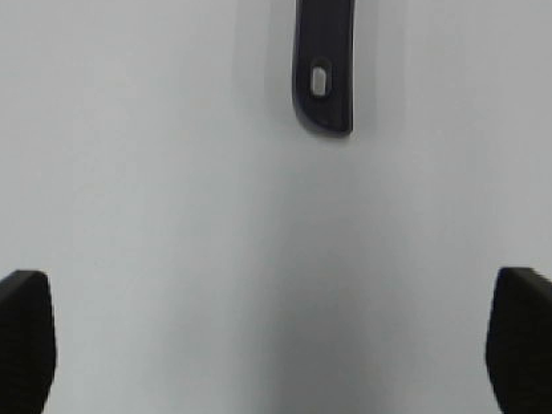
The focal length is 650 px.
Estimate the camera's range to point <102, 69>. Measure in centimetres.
Point <102, 69> sits about 32.4 centimetres away.
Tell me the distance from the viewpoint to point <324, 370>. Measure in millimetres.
Roughly 310 millimetres.
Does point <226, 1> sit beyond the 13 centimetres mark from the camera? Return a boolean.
true
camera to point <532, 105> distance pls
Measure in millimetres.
Roughly 334 millimetres from the viewpoint.
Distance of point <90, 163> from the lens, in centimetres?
Roughly 31.9 centimetres from the viewpoint.
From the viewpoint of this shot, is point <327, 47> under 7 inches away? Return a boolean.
false
